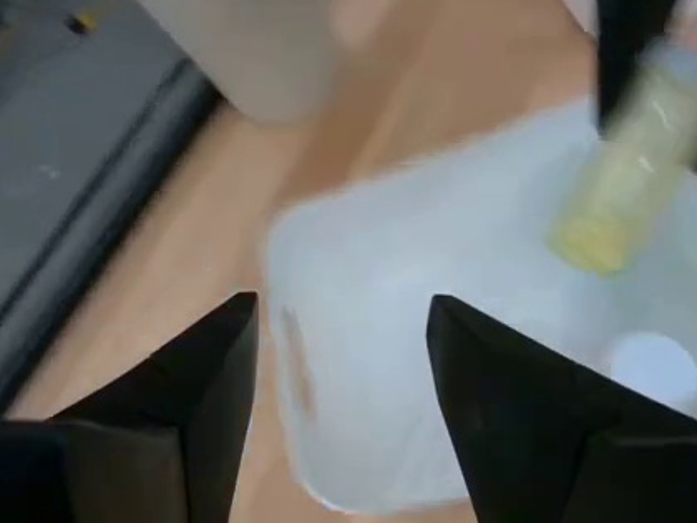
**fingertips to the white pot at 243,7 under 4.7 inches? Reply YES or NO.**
NO

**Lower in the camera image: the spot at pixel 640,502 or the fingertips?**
the spot at pixel 640,502

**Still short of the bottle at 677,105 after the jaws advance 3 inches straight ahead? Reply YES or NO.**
NO

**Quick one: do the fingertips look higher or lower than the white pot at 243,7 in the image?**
lower

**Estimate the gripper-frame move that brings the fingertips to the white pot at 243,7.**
1.7 inches to the left, then 2.8 inches up, then 10.0 inches forward

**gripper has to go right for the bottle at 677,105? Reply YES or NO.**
YES

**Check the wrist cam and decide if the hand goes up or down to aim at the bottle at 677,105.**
up

